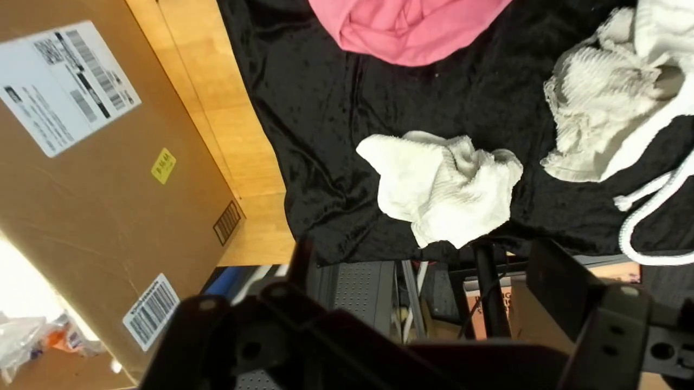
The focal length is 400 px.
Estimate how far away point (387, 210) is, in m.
0.607
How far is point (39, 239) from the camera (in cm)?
35.3
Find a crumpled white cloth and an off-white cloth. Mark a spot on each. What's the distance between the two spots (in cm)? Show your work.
Crumpled white cloth: pixel (447, 184), depth ≈ 51.5 cm
Off-white cloth: pixel (591, 103), depth ≈ 42.2 cm
Difference across the image ≈ 15.4 cm
Depth difference = 51.5 - 42.2 = 9.3 cm
Total distance = √(difference across the image² + depth difference²) = √(15.4² + 9.3²) = 18.0 cm
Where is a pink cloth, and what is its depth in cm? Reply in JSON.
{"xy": [412, 27], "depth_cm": 45.3}
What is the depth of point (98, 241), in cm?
40.9
